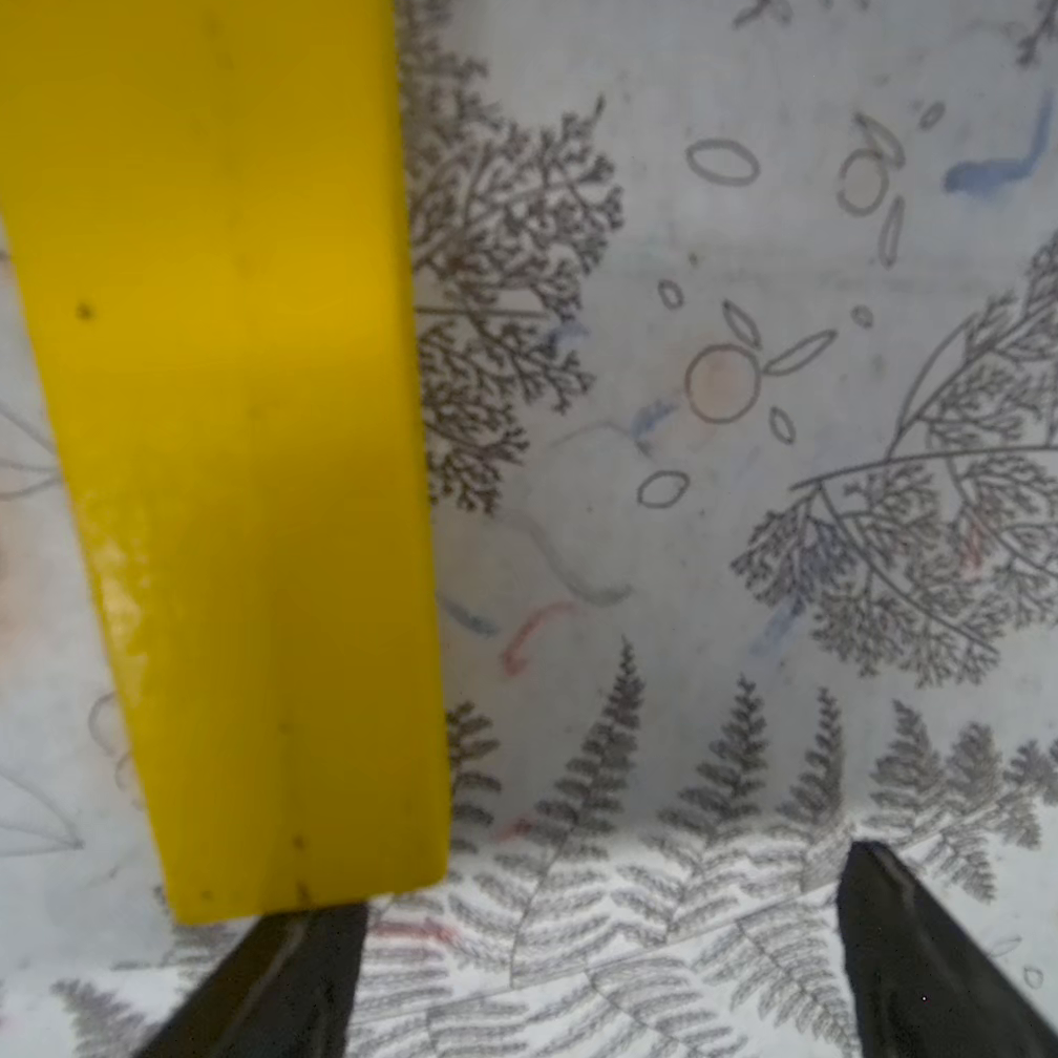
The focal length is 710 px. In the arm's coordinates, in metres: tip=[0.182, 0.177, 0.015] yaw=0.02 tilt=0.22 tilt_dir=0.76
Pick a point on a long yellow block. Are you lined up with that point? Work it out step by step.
Long yellow block: pixel (168, 4)
Spot straight below the gripper: (599, 837)
Offset right in the picture ≈ -0.035 m
Offset up in the picture ≈ 0.093 m
Picture right, in the arm's axes = (cos(yaw), sin(yaw)) = (cos(0.02), sin(0.02)) = (1.000, 0.020)
Picture up, in the arm's axes = (-sin(yaw), cos(yaw)) = (-0.020, 1.000)
Move = offset right · picture right + offset up · picture up = -0.035 · (1.000, 0.020) + 0.093 · (-0.020, 1.000) = (-0.037, 0.092) m
New position = tip + move = (0.182, 0.177) + (-0.037, 0.092) = (0.145, 0.269) m
Length of the move = √((-0.037)² + 0.092²) = 0.099 m
Lined up (within 0.02 m)? 0.099 ≥ 0.02, so no
